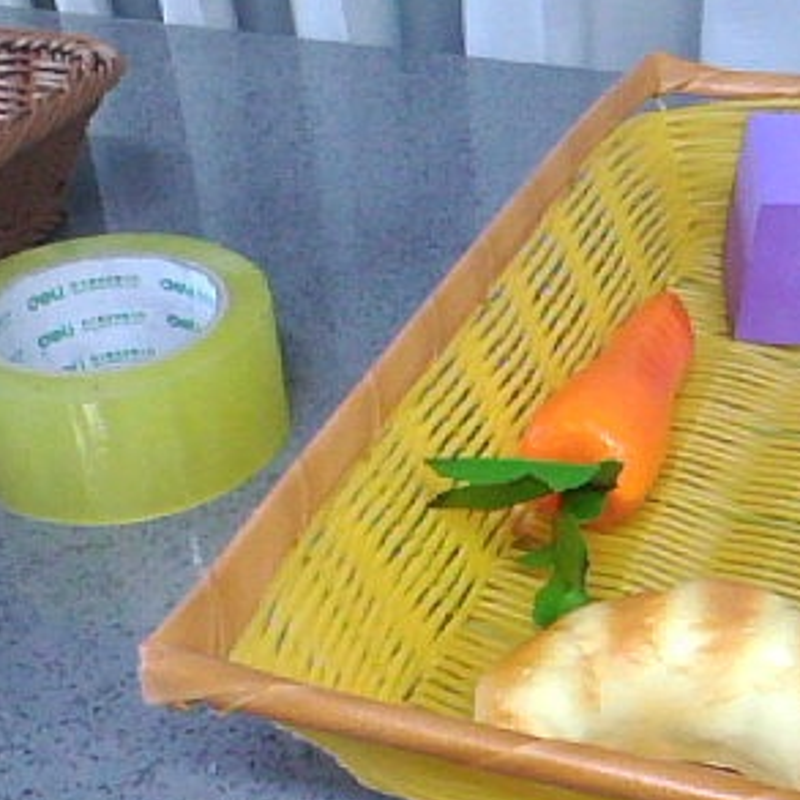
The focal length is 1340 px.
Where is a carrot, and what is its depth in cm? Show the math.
Pixel: (607, 410)
Endpoints: (588, 366), (668, 445)
Size in pixels = √((668 - 588)² + (445 - 366)²) = 112 px
Real size ≈ 3.6 cm
Distance = focal length · real size / size in pixels = 1340 · 3.6 / 112 = 43.1 cm
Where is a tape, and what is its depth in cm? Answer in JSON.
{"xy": [45, 334], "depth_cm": 46.1}
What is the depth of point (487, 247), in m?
0.407
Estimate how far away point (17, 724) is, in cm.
36.4
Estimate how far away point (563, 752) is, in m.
0.252
